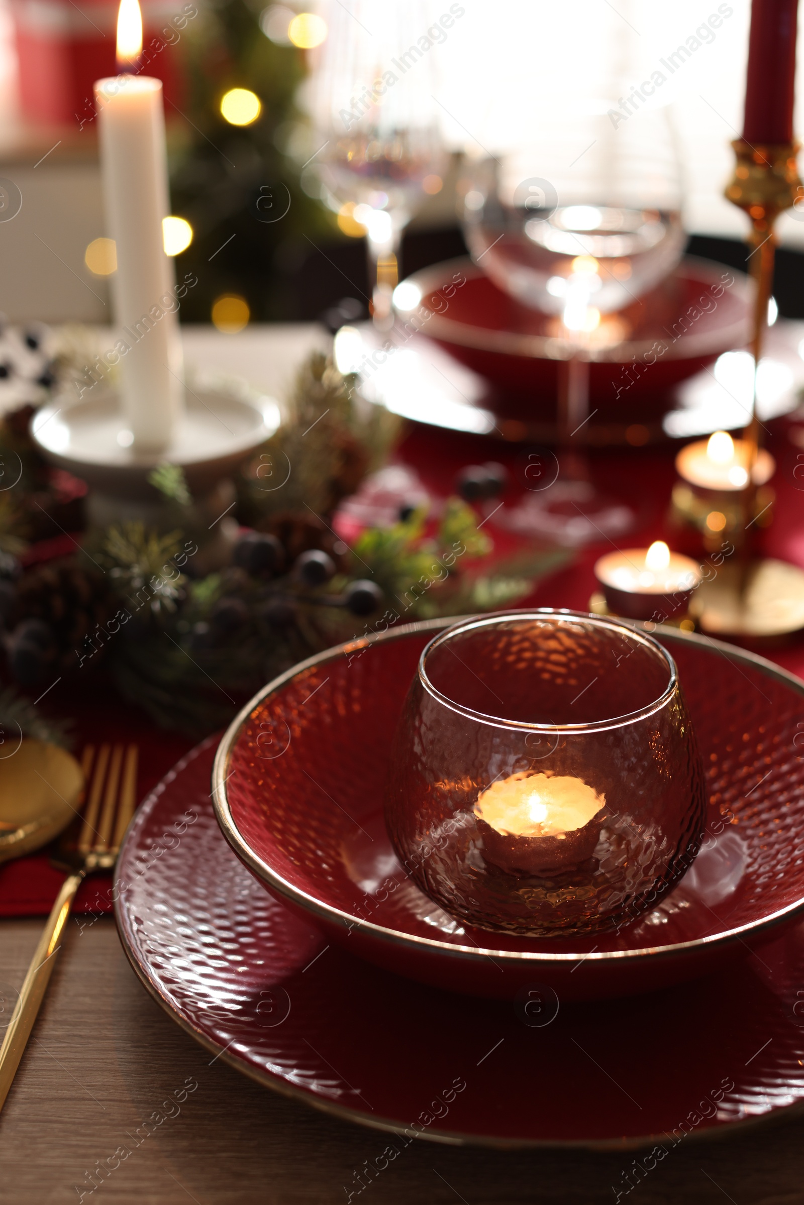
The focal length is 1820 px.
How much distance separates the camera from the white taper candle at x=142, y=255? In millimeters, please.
733 mm.
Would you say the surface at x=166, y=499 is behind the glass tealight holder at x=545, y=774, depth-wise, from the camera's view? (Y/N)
Y.
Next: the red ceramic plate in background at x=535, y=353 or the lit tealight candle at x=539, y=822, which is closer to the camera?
The lit tealight candle.
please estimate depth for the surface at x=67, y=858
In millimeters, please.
621 mm.
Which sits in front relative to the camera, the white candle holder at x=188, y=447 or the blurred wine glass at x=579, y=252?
The white candle holder.
